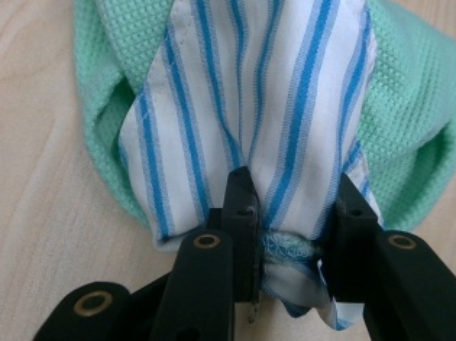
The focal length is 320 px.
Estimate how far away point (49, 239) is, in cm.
11.2
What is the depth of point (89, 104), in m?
0.10
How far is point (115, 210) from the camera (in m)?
0.12
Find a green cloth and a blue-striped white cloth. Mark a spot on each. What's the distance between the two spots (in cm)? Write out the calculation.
Green cloth: pixel (394, 124), depth: about 9.7 cm
Blue-striped white cloth: pixel (249, 98), depth: about 8.3 cm
Offset across the image: about 4.5 cm
Depth offset = 9.7 - 8.3 = 1.4 cm
Distance = sqrt(offset across the image^2 + depth offset^2) = sqrt(4.5^2 + 1.4^2) = 4.7 cm
